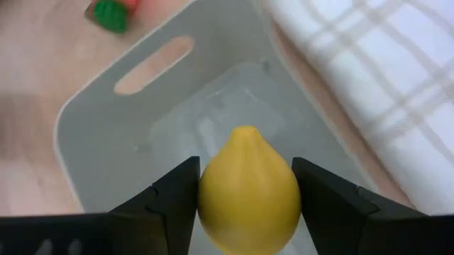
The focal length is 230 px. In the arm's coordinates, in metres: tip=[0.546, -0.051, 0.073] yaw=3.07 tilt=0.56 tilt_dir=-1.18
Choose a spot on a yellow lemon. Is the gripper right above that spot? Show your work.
Yellow lemon: at (247, 185)
Where the gripper would land: (250, 169)
Error right in the picture ≈ 0.004 m
Error up in the picture ≈ -0.005 m
Picture right, in the arm's axes = (cos(yaw), sin(yaw)) = (cos(3.07), sin(3.07)) = (-0.997, 0.072)
Picture up, in the arm's axes = (-sin(yaw), cos(yaw)) = (-0.072, -0.997)
Move = error right · picture right + error up · picture up = 0.004 · (-0.997, 0.072) + (-0.005) · (-0.072, -0.997) = (-0.004, 0.005) m
Goal = tip + move = (0.546, -0.051) + (-0.004, 0.005) = (0.542, -0.046) m
Length of the move = √((-0.004)² + 0.005²) = 0.006 m
Lined up (within 0.02 m)? 0.006 < 0.02, so yes
